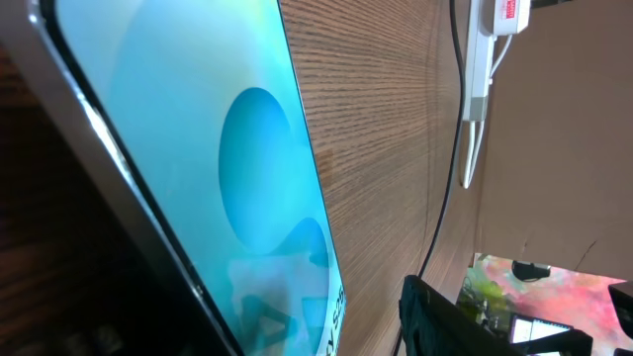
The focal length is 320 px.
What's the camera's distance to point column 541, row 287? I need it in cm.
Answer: Around 213.4 centimetres.
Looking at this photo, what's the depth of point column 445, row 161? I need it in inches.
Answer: Around 14.1 inches.
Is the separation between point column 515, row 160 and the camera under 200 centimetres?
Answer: Yes.
